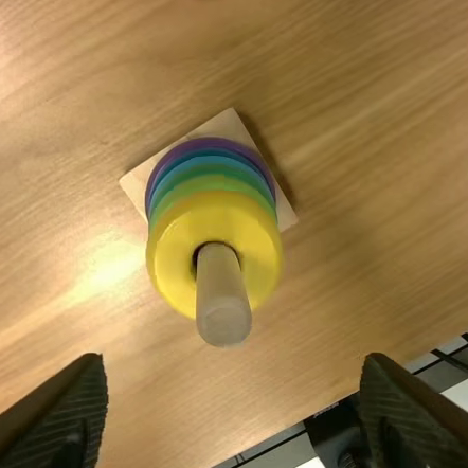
will need to grip the peg, how wide is it
Give it in mm. A rough figure will do. -> 15 mm.
